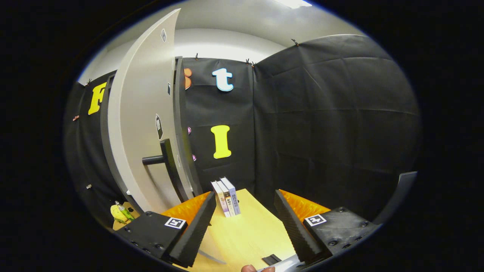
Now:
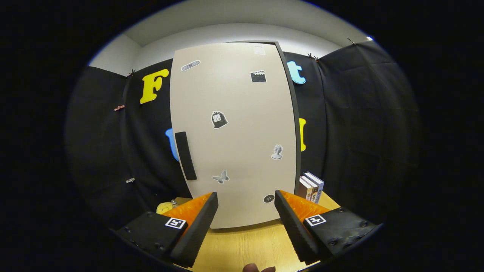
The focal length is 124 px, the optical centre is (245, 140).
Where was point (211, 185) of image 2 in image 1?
[126, 187]
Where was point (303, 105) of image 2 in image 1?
[227, 112]
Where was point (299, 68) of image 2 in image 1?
[229, 75]
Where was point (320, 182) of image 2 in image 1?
[231, 187]
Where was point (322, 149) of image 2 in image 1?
[250, 154]
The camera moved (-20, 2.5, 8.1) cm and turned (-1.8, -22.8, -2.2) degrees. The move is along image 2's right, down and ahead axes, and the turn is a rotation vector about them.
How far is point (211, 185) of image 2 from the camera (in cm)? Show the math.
In image 1: (126, 187)
Lens distortion: too large to triangulate
Depth ≈ 30.0 cm
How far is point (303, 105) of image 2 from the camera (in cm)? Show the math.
In image 1: (227, 112)
Lens distortion: too large to triangulate
Depth ≈ 86.9 cm
